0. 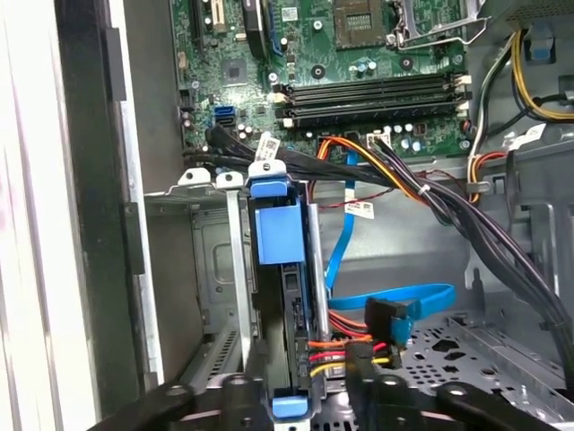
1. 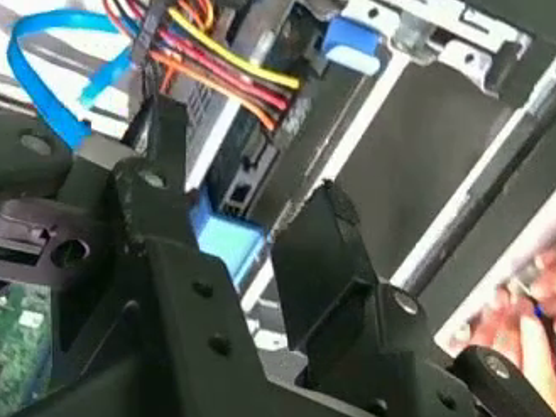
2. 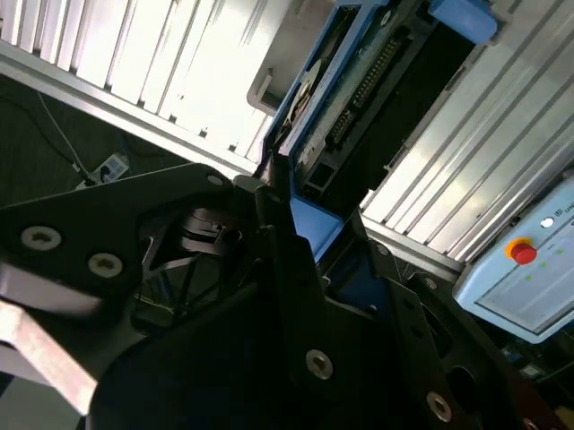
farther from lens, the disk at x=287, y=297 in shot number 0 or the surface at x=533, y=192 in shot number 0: The surface at x=533, y=192 in shot number 0
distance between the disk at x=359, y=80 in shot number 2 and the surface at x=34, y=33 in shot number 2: 43 centimetres
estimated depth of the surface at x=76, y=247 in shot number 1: 11 centimetres
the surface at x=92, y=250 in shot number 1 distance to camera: 11 centimetres
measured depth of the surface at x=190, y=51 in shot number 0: 30 centimetres
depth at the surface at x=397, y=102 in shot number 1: 31 centimetres
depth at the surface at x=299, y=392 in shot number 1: 9 centimetres
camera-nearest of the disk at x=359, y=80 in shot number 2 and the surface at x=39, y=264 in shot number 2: The surface at x=39, y=264 in shot number 2
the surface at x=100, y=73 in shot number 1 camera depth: 28 centimetres
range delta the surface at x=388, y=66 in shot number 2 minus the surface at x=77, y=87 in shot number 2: -30 centimetres
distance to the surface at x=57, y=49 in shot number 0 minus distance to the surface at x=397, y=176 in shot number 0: -10 centimetres
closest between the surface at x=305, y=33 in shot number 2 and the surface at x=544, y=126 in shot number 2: The surface at x=305, y=33 in shot number 2
